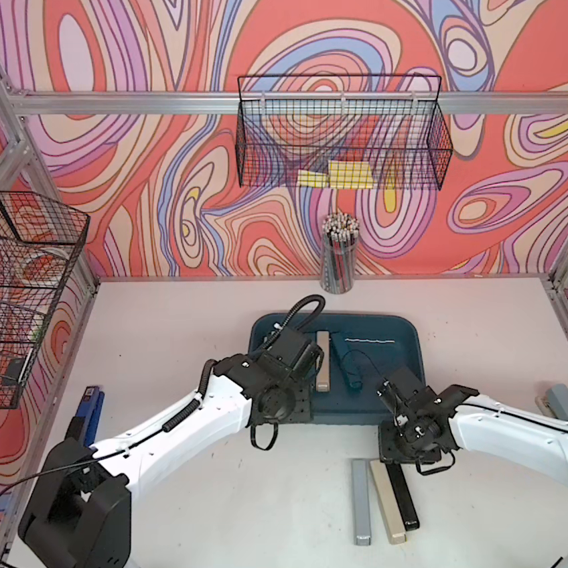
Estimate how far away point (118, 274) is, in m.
1.251
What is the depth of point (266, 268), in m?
1.240
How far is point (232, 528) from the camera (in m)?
0.858
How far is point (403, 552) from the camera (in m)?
0.822
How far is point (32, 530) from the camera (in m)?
0.460
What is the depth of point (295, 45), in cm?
86.4
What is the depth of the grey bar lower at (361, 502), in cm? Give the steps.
Edge pixels: (360, 458), (362, 546)
Actual size ≈ 14.7 cm
Size in pixels = √((362 - 360)² + (546 - 458)²) = 88 px
Focal length ≈ 490 px
Distance from the camera = focal length × actual size / size in pixels = 490 × 14.7 / 88 = 81.9 cm
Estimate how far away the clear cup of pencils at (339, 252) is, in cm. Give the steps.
Edge pixels: (339, 209), (339, 294)
Actual size ≈ 20.6 cm
Size in pixels = 294 - 209 = 85 px
Distance from the camera = focal length × actual size / size in pixels = 490 × 20.6 / 85 = 118.8 cm
